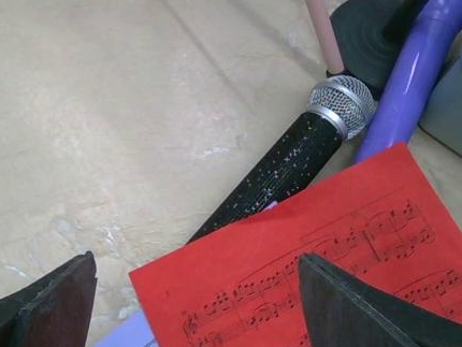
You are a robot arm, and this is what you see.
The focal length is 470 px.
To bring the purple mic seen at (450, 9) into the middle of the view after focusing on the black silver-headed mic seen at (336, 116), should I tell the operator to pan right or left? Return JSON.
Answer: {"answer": "right"}
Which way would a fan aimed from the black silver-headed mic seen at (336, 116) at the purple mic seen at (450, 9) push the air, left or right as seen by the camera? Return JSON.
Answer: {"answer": "right"}
